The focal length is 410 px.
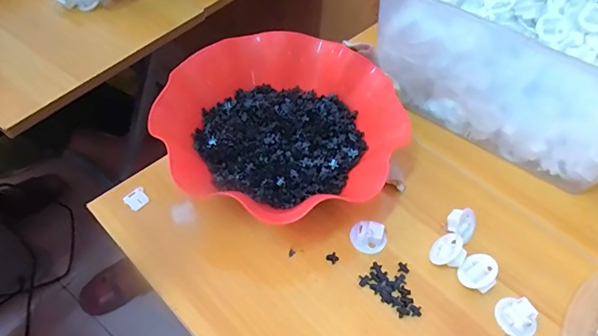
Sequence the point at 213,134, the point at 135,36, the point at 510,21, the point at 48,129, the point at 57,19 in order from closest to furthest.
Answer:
1. the point at 213,134
2. the point at 510,21
3. the point at 57,19
4. the point at 135,36
5. the point at 48,129

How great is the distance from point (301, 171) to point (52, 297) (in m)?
0.635

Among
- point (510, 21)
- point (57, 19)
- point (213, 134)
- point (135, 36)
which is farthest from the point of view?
point (135, 36)

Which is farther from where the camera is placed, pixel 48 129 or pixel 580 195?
pixel 48 129

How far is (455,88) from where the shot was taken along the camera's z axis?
415mm

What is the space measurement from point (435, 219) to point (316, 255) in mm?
118

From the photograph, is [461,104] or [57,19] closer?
[461,104]

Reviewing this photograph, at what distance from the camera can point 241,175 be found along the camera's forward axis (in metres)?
0.379

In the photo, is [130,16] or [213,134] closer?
[213,134]

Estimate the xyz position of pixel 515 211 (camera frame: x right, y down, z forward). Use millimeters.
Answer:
(209, 42, 399)

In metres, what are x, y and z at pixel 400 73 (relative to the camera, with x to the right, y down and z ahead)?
(0.109, -0.102, 0.444)

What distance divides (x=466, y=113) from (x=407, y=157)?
0.075m

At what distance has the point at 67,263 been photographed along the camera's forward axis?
2.574 feet

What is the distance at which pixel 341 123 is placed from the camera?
417 mm

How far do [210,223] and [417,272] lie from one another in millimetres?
188

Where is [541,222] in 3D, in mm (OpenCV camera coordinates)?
(231, 52, 394)

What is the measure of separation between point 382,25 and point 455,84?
94 millimetres

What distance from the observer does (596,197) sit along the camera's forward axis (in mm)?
414

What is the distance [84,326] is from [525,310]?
729 mm

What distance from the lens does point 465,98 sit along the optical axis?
41.5 centimetres

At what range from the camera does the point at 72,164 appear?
871 millimetres

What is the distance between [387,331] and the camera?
0.331 meters

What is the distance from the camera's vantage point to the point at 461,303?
345 millimetres
